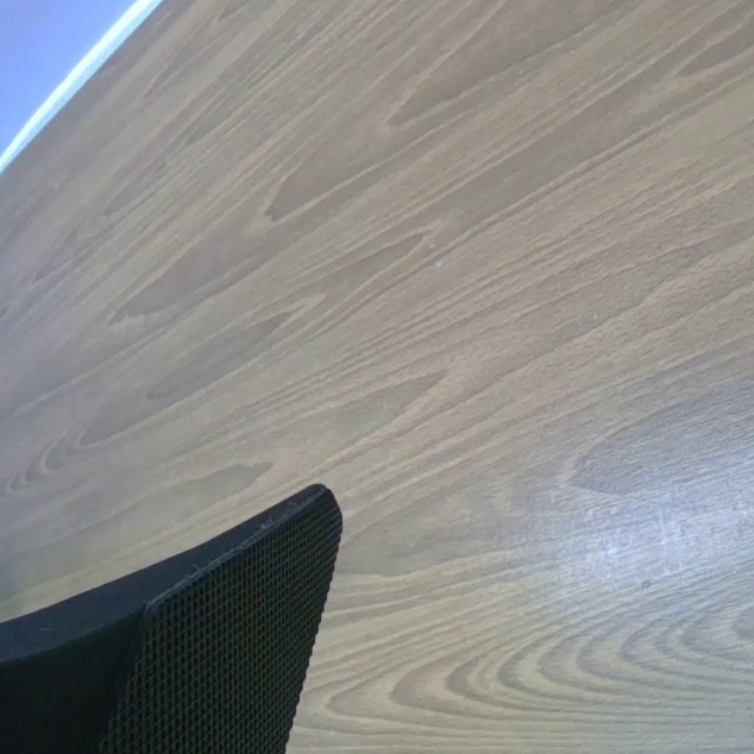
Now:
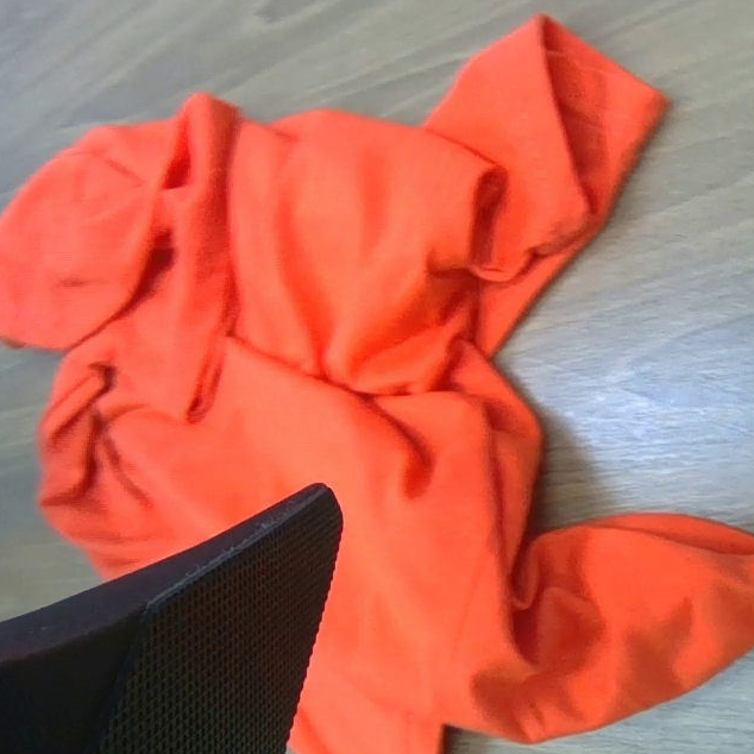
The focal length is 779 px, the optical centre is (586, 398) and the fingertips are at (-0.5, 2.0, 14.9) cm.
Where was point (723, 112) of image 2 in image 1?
[625, 249]
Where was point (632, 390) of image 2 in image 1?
[578, 485]
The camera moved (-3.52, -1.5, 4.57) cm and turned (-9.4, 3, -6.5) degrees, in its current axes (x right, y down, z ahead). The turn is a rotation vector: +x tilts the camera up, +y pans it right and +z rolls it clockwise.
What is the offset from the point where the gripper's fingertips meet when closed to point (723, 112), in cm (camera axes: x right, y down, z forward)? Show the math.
Match in image 1: (625, 249)
Lens distortion: small
Without the rotation = (625, 249) rotated by (9.4, -3, 6.5) degrees = (610, 115)
Shift in x = 610 - 723 = -113 px
Pixels from centre = 610 - 586 = 24 px
Depth = (focal length * move right - pixels from centre * move ahead) / shift = (779 * (-3.52) - 24 * 4.57) / (-113) = (-2742.08 - 109.68) / (-113) = -2851.76 / (-113) = 25.2 cm
Right of the camera = (x - centre x) * depth / focal length = (723 - 586) * 25.2 / 779 = 4.4 cm
Down from the camera = (y - centre y) * depth / focal length = (112 - 398) * 25.2 / 779 = -9.3 cm
From the fingertips = (right, down, depth) - fingertips = (4.4, -9.3, 25.2) - (-0.5, 2.0, 14.9) = (4.9, -11.3, 10.3) cm
Would the fingertips close on that exact spot? no
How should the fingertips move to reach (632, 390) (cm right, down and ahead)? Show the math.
Match in image 1: (578, 485)
Lens distortion: small
Without the rotation = (578, 485) rotated by (9.4, -3, 6.5) degrees = (535, 353)
Shift in x = 535 - 632 = -97 px
Pixels from centre = 535 - 586 = -51 px
Depth = (focal length * move right - pixels from centre * move ahead) / shift = (779 * (-3.52) - (-51) * 4.57) / (-97) = (-2742.08 - (-233.07)) / (-97) = -2509.01 / (-97) = 25.9 cm
Right of the camera = (x - centre x) * depth / focal length = (632 - 586) * 25.9 / 779 = 1.5 cm
Down from the camera = (y - centre y) * depth / focal length = (390 - 398) * 25.9 / 779 = -0.3 cm
From the fingertips = (right, down, depth) - fingertips = (1.5, -0.3, 25.9) - (-0.5, 2.0, 14.9) = (2.0, -2.3, 11.0) cm
Would the fingertips close on that exact spot? no
